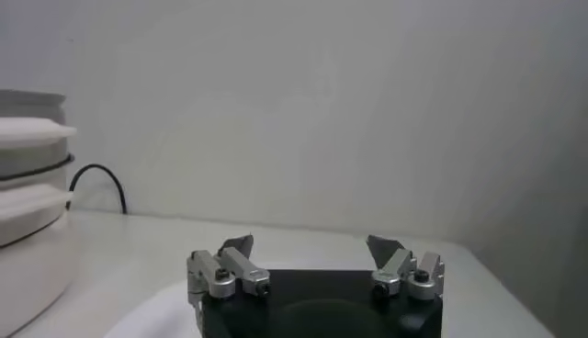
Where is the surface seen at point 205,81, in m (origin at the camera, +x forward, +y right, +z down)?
(0.527, -0.162, -0.156)

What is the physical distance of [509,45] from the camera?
0.46 metres

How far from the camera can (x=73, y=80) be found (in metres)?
0.56

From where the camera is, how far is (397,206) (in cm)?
53.2

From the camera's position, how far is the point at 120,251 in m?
0.45

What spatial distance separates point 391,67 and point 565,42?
0.25m

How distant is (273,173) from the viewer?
54.5cm

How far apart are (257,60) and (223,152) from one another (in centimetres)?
17.2

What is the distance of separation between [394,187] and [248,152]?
26.6cm

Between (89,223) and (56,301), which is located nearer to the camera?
(56,301)

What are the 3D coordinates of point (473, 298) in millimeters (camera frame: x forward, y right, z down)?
(371, 219, 159)

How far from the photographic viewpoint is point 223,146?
0.55 metres

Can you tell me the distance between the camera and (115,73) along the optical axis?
21.60 inches

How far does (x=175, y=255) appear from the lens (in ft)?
1.44

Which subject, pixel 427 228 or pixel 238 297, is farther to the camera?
pixel 427 228

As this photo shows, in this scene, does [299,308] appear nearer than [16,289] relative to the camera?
Yes

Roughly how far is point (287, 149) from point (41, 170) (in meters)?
0.34
